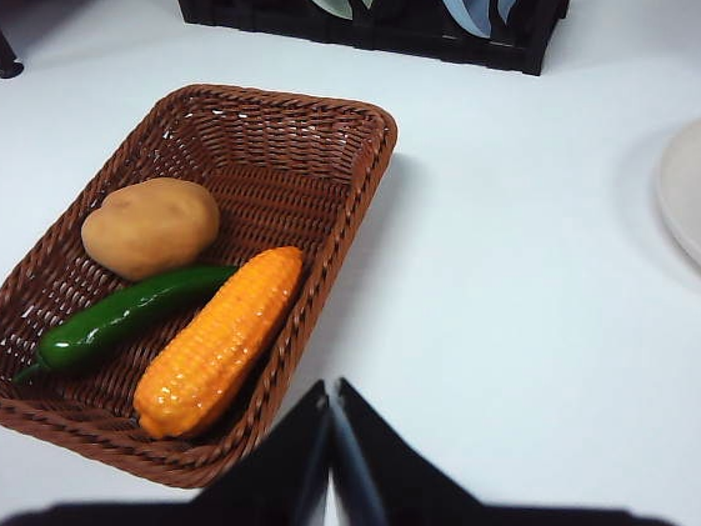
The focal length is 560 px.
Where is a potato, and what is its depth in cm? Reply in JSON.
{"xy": [150, 225], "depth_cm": 35.8}
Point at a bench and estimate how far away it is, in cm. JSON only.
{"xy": [521, 314], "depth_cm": 37.8}
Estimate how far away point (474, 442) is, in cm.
32.7
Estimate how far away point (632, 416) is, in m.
0.326
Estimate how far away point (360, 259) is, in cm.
42.3
